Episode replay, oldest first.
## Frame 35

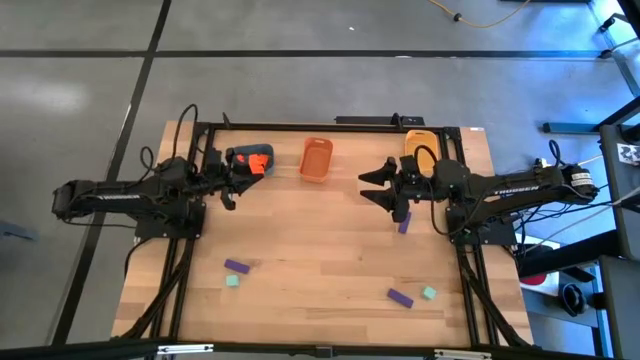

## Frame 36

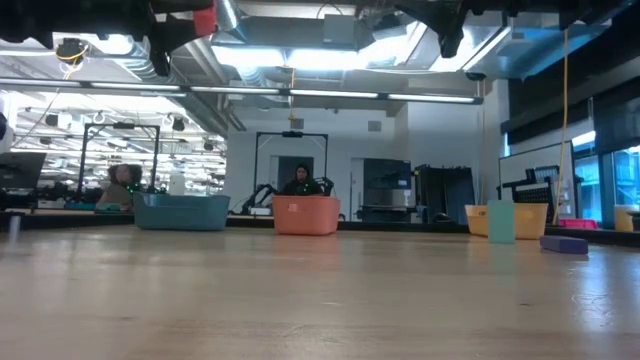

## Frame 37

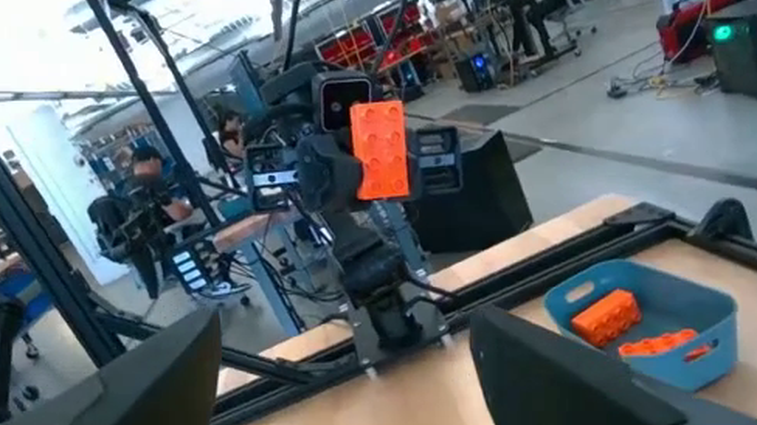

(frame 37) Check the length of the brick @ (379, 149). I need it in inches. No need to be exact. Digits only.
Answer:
3
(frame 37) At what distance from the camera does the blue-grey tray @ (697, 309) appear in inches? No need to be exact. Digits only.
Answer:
18
